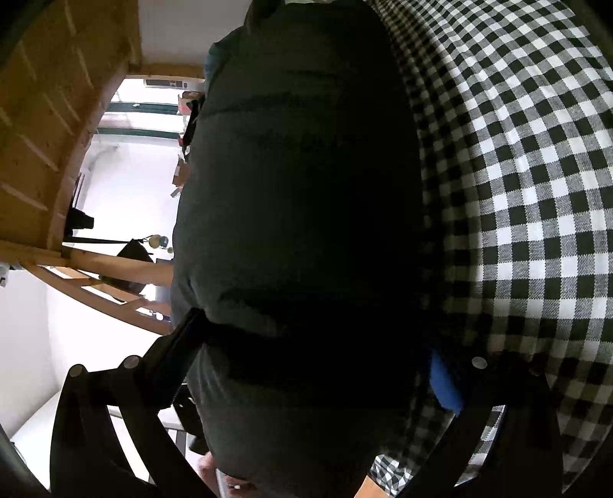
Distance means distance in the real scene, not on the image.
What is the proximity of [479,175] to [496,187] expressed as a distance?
0.55 inches

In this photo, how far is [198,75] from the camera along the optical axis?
105.1cm

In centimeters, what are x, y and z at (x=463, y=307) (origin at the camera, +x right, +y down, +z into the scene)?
(8.8, 3.3, 10.8)

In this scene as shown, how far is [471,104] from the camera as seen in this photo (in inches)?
4.00

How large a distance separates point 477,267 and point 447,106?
0.362ft

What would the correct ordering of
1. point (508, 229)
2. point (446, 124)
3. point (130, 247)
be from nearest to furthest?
point (508, 229)
point (446, 124)
point (130, 247)

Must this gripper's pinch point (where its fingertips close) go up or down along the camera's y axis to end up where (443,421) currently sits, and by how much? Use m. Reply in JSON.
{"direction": "down", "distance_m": 0.072}

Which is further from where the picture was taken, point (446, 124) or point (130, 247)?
point (130, 247)

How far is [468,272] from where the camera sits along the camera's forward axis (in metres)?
0.109

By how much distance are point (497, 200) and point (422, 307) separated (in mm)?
83

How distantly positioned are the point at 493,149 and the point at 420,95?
0.088m

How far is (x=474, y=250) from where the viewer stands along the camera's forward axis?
0.349 ft

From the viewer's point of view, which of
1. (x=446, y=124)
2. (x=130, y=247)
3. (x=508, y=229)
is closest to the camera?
(x=508, y=229)

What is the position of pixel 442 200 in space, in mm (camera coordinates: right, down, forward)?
(86, -31, 130)

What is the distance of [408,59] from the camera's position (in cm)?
15.4

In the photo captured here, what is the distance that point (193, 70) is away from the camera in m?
1.030

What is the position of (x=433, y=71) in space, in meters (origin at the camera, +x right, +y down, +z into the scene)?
(0.101, -0.141, 0.128)

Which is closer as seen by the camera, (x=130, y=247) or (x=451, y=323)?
(x=451, y=323)

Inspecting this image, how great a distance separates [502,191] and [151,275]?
115.1 cm

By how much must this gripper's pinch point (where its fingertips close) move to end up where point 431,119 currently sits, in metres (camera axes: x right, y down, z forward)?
(0.090, -0.131, 0.008)

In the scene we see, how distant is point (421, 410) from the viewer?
0.387 ft

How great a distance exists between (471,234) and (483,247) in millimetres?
12

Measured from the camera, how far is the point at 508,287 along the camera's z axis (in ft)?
0.272

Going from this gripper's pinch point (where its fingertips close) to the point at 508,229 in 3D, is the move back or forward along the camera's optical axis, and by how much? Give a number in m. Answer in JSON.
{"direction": "back", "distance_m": 0.043}

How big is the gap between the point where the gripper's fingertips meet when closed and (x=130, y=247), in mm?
1189

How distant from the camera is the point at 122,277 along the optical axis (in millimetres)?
851

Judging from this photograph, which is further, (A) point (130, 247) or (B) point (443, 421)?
(A) point (130, 247)
